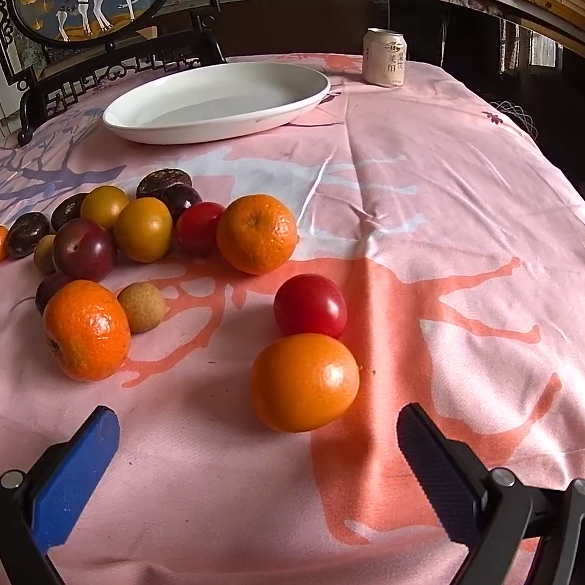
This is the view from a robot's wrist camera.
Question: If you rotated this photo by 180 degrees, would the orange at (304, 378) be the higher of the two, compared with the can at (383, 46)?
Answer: Yes.

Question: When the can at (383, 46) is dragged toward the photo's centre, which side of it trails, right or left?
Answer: Right.

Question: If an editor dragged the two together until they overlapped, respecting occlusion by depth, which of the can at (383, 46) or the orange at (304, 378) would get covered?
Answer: The can.

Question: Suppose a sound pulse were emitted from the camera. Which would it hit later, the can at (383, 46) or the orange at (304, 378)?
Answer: The can.

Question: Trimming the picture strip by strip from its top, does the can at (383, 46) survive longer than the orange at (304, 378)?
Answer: No.

